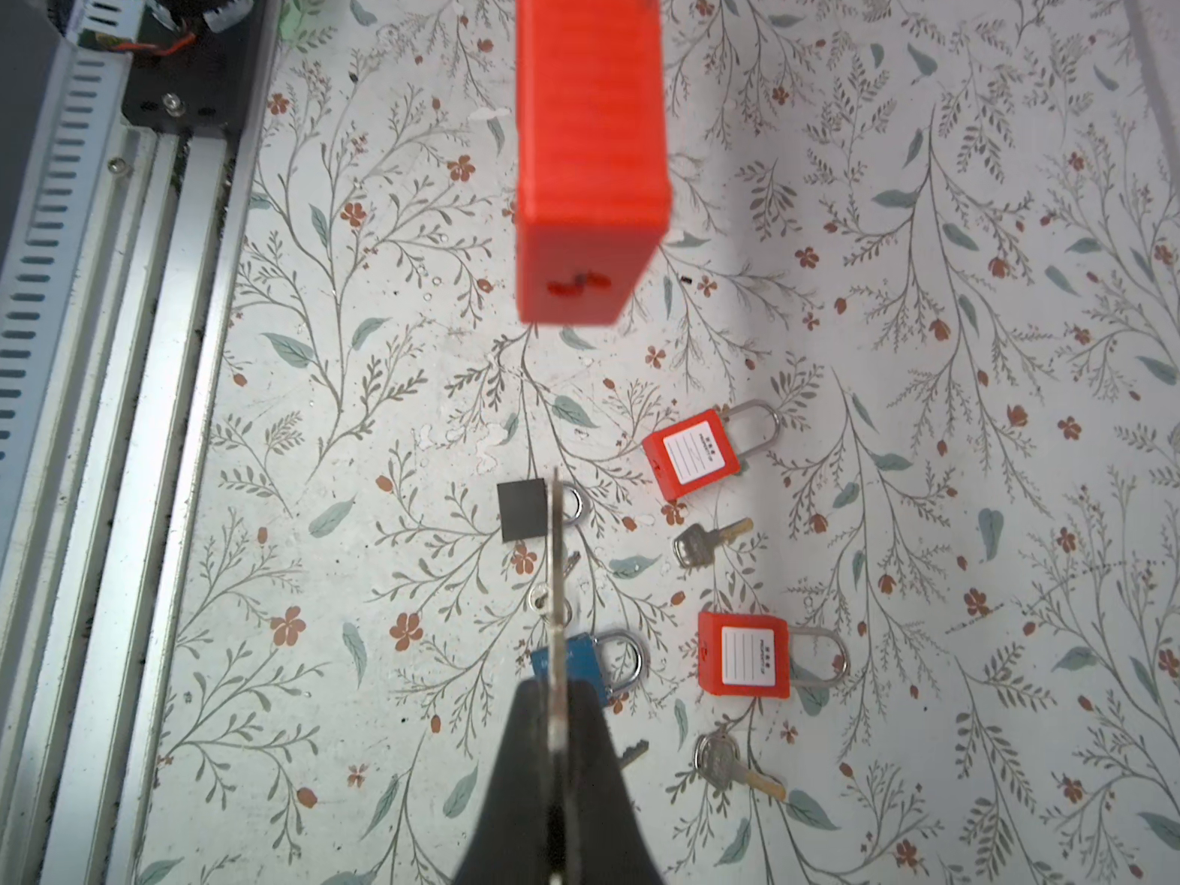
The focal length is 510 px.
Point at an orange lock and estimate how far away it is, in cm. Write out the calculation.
Position in the image: (595, 195)
Endpoints: (519, 154), (666, 154)
Span in pixels = 666 - 519 = 147 px
Physical span ~ 1.9 cm
Distance from the camera = focal length * physical span / span in pixels = 510 * 1.9 / 147 = 6.6 cm
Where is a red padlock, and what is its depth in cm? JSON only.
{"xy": [745, 667], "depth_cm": 27.7}
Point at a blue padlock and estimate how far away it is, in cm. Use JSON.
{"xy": [590, 661], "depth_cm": 27.6}
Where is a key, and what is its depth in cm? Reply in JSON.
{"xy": [695, 545], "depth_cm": 30.7}
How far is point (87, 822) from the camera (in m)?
0.249
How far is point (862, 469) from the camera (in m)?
0.330
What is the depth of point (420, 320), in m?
0.321
